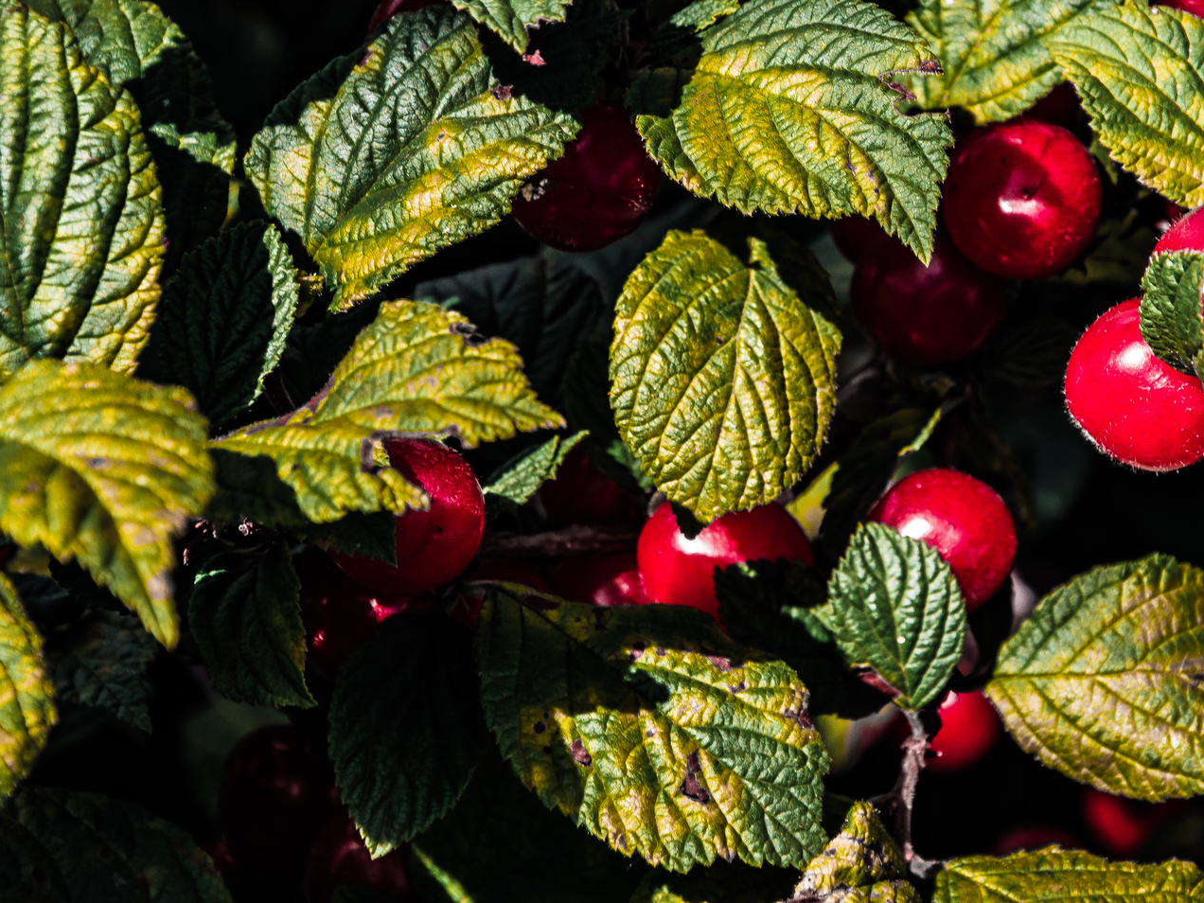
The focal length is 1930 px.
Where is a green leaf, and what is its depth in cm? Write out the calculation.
Position in the image: (653, 731)
Opposite edges: (479, 638), (824, 836)
Span in the image = √((824 - 479)² + (836 - 638)²) = 398 px
Real span ≈ 2.8 cm
Depth = focal length · real span / span in the image = 1930 · 2.8 / 398 = 13.6 cm
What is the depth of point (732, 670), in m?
0.138
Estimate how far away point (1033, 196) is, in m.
0.147
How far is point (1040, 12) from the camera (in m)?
0.152
